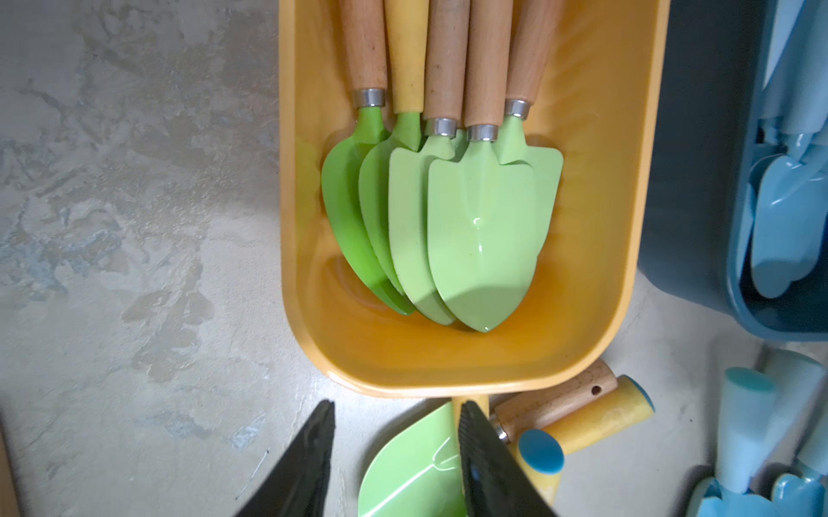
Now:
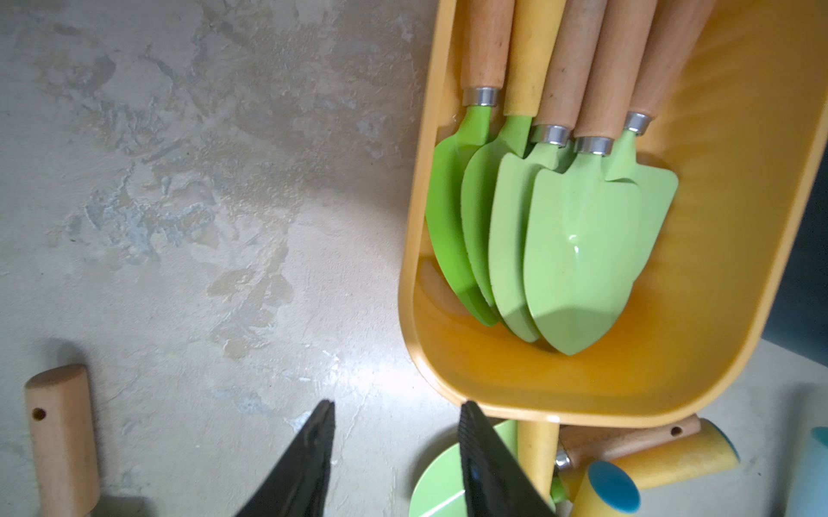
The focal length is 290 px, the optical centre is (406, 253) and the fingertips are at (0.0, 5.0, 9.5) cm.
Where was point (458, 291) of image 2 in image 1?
[371, 286]
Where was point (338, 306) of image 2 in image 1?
[261, 315]
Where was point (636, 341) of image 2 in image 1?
[544, 308]
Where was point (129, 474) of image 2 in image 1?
out of view
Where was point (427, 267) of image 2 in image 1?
[342, 266]
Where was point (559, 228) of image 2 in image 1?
[461, 213]
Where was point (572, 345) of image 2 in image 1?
[488, 322]
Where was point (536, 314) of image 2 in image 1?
[446, 297]
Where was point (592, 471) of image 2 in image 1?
[522, 441]
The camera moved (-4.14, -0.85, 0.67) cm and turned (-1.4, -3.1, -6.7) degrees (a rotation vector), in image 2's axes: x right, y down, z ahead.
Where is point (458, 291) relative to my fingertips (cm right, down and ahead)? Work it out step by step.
In image 1: (371, 286)
Lens distortion: small
Corrected for the turn = (371, 286) rotated by (1.4, 3.1, 6.7) degrees = (384, 275)
Parallax in x = 384 - 458 = -74 px
Pixels from centre = 384 - 406 = -22 px
Depth = (focal length * move right - pixels from centre * move ahead) / parallax = (290 * (-4.14) - (-22) * 0.67) / (-74) = (-1200.6 - (-14.74)) / (-74) = -1185.86 / (-74) = 16.0 cm
Right of the camera = (x - centre x) * depth / focal length = (458 - 406) * 16.0 / 290 = 2.9 cm
Down from the camera = (y - centre y) * depth / focal length = (291 - 253) * 16.0 / 290 = 2.1 cm
Offset = (right, down, depth) - fingertips = (2.9, 2.1, 16.0) - (0.0, 5.0, 9.5) = (2.9, -2.9, 6.5) cm
Would closing now pinch that exact spot? no
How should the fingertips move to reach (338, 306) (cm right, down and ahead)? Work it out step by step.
In image 1: (261, 315)
Lens distortion: small
Corrected for the turn = (261, 315) rotated by (1.4, 3.1, 6.7) degrees = (275, 290)
Parallax in x = 275 - 338 = -63 px
Pixels from centre = 275 - 406 = -131 px
Depth = (focal length * move right - pixels from centre * move ahead) / parallax = (290 * (-4.14) - (-131) * 0.67) / (-63) = (-1200.6 - (-87.77)) / (-63) = -1112.83 / (-63) = 17.7 cm
Right of the camera ~ -4.1 cm
Down from the camera ~ 3.0 cm
Offset = (right, down, depth) - fingertips = (-4.1, 3.0, 17.7) - (0.0, 5.0, 9.5) = (-4.1, -2.0, 8.2) cm
Would closing now pinch that exact spot? no
